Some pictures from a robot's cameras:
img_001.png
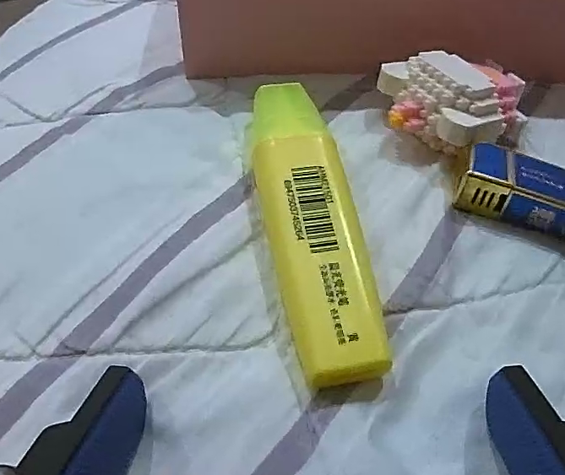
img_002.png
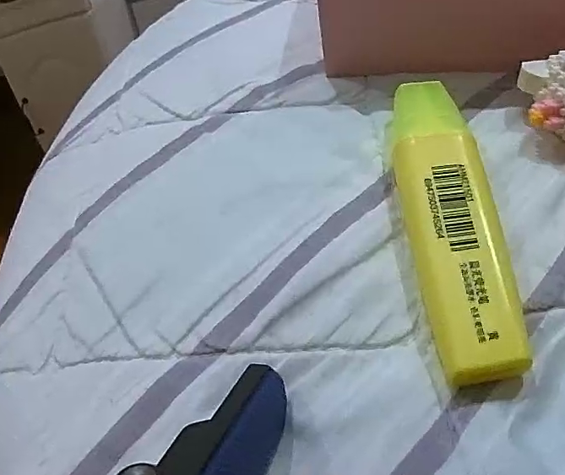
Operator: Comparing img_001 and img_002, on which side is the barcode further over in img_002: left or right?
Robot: right
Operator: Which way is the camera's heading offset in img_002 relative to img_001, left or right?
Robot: left
